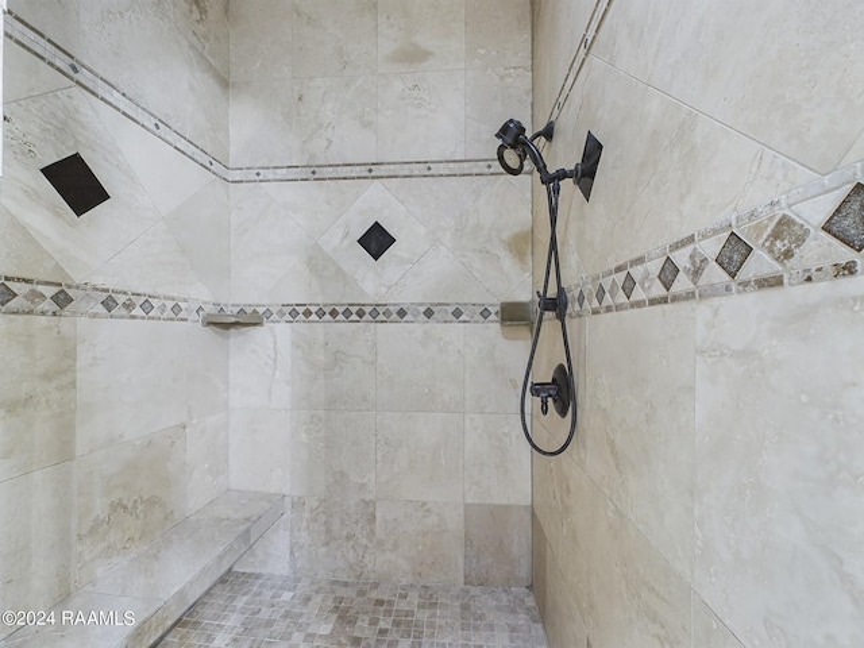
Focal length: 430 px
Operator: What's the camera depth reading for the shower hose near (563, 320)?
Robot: approx. 46.7in
